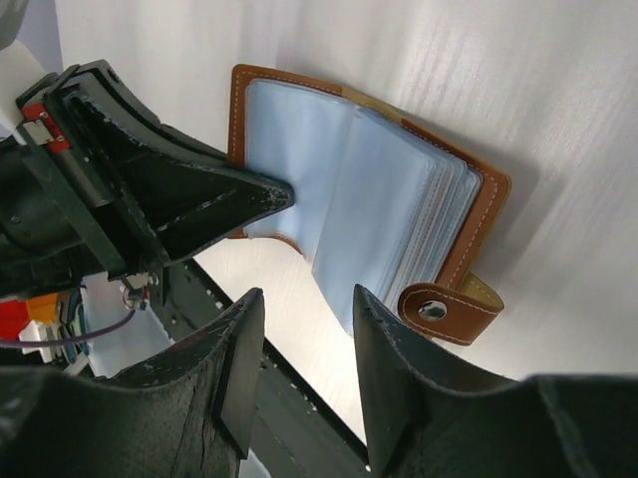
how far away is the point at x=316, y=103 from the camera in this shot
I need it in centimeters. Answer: about 19.1 cm
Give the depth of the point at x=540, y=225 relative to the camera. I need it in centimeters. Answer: about 14.3 cm
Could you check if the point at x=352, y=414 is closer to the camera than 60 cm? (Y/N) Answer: Y
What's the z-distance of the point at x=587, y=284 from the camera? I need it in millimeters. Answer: about 136 mm
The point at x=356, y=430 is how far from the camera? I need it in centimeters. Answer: about 25.2 cm
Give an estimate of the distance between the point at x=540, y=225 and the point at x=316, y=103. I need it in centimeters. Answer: about 11.4 cm
